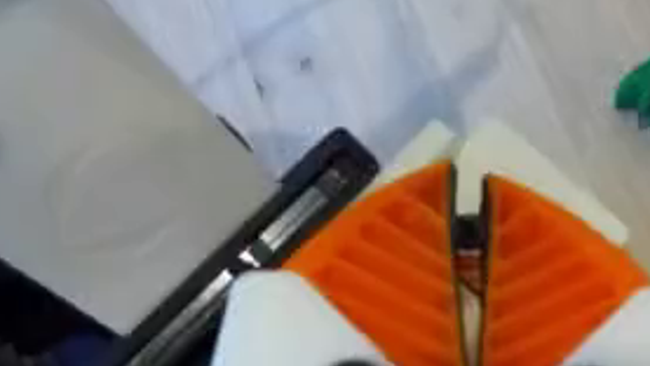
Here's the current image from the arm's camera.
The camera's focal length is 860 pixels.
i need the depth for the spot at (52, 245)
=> 21.1 cm
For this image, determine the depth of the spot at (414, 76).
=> 43.4 cm
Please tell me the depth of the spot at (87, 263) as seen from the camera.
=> 21.8 cm
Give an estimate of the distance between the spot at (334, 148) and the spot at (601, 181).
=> 20.6 cm
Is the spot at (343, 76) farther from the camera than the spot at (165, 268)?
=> yes
